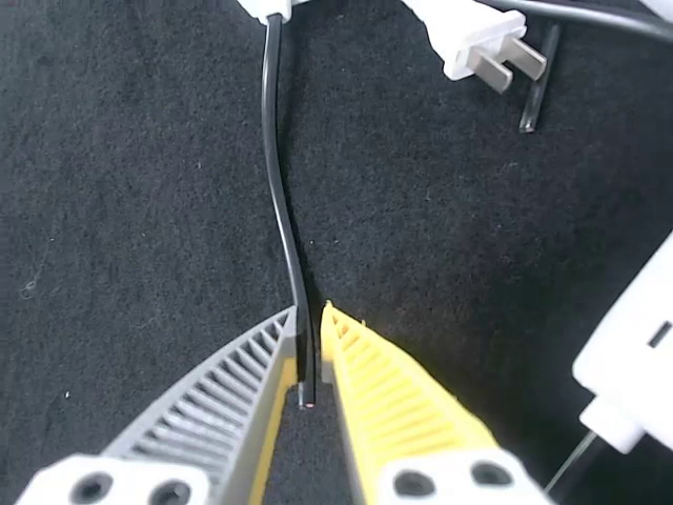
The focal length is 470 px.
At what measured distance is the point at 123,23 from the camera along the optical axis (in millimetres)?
164

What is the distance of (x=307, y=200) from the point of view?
0.418 feet

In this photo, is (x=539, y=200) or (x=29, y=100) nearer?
(x=539, y=200)

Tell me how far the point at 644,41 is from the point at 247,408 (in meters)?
0.11

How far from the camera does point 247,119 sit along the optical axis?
138 mm

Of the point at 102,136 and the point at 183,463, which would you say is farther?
the point at 102,136

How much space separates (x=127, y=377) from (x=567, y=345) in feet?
0.39

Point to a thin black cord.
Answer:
(279, 201)

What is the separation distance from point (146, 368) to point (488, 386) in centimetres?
9.5

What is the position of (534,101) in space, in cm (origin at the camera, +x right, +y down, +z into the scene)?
(4.5, -3.4, 10.9)

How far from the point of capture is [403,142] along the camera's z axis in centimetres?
12.0

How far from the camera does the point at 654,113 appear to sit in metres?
0.10

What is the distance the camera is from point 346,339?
0.11 m

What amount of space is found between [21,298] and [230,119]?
0.10m

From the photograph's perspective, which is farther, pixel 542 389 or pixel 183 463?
pixel 542 389

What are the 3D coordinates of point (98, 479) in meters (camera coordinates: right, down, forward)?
(-0.035, 0.034, 0.070)

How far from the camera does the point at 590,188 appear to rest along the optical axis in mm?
102

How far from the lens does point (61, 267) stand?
0.516 feet
